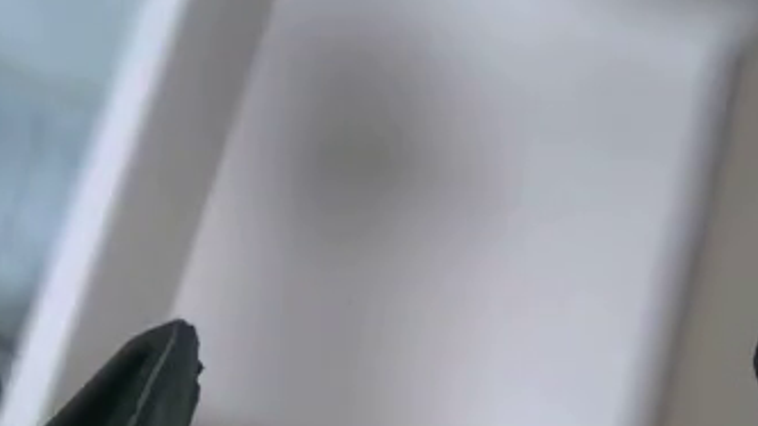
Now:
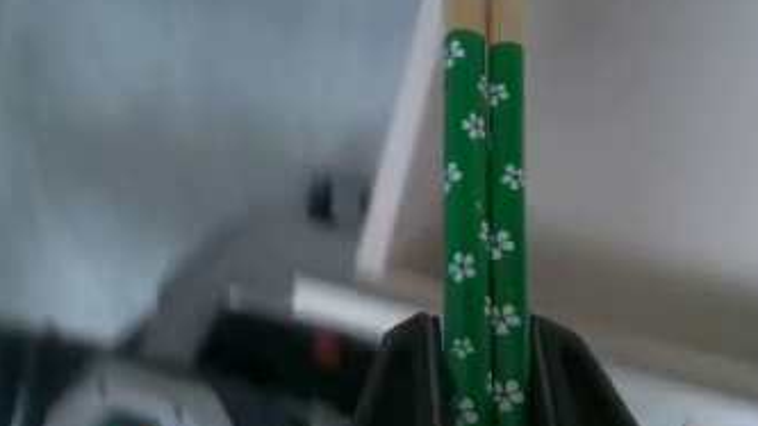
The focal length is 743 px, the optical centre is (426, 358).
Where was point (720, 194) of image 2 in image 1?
[456, 407]
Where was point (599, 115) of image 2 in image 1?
[321, 309]
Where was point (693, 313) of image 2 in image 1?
out of view
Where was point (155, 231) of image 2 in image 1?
out of view
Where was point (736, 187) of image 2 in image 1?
[473, 401]
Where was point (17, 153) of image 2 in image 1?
out of view
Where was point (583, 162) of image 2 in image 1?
[302, 363]
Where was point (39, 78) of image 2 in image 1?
out of view
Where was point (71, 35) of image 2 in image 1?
out of view
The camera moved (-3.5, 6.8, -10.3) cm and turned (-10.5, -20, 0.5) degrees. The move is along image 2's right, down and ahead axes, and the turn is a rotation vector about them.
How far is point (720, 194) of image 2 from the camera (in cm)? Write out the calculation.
Same point in image 1: (456, 407)
Lens distortion: small
With the camera's turn undone = (456, 407) rotated by (10.5, 20, -0.5) degrees = (732, 266)
Shift in y = 266 − 194 = 72 px
Pixels from centre = 266 − 358 = -92 px
Depth = (focal length × move down − pixels from centre × move ahead) / shift = (743 × 6.8 − (-92) × (-10.3)) / 72 = (5052.4 − 947.6) / 72 = 4104.8 / 72 = 57.0 cm
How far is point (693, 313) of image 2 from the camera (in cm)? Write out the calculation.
Same point in image 1: out of view, so can't triangulate
Estimated depth ≈ 57.7 cm
